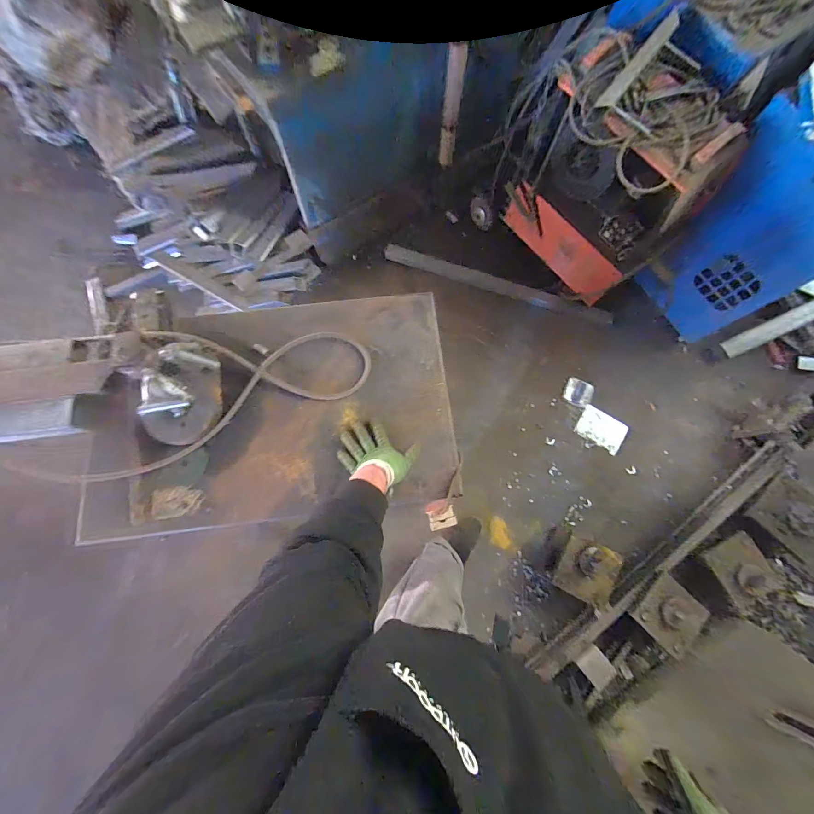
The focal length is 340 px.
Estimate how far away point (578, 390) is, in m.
1.51
